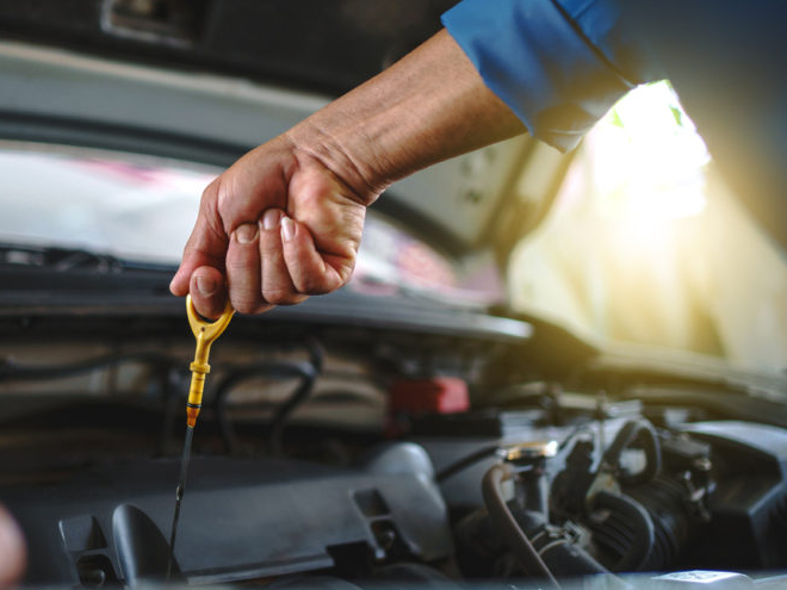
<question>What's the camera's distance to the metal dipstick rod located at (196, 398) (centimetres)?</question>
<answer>I'd say 72.4 centimetres.</answer>
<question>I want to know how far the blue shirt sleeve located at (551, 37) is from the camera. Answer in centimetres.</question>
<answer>Estimated at 72.0 centimetres.</answer>
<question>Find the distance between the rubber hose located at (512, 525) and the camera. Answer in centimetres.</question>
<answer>About 73.6 centimetres from the camera.</answer>
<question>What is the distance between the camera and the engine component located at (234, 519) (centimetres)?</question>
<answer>I'd say 76.4 centimetres.</answer>
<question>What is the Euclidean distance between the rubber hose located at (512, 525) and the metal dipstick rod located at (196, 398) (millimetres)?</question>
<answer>They're about 242 millimetres apart.</answer>
